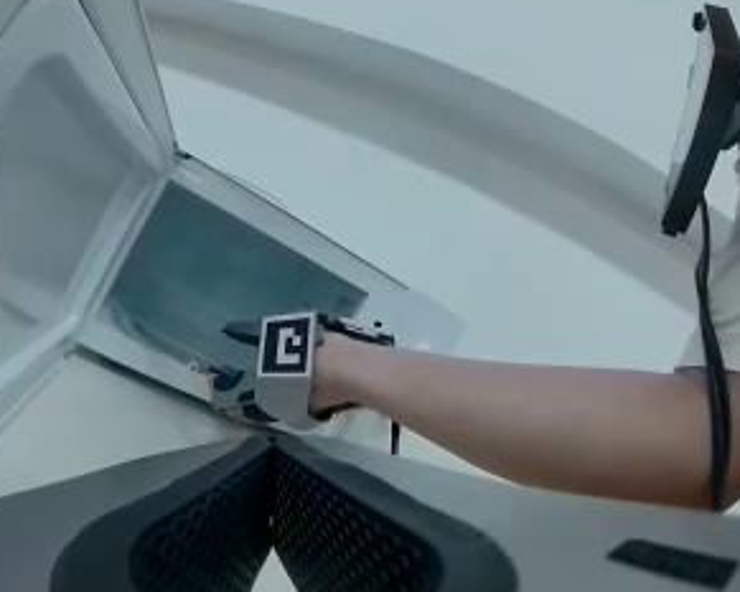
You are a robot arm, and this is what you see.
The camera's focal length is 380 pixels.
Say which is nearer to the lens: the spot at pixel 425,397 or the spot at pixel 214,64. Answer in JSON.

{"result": "spot at pixel 425,397"}

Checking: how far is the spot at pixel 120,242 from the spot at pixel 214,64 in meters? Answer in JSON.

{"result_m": 0.837}

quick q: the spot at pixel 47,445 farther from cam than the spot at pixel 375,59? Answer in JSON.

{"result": false}

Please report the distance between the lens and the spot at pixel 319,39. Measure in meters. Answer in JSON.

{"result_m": 0.775}

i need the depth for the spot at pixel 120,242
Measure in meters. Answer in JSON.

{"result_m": 0.312}

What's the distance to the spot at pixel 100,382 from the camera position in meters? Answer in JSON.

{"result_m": 0.335}

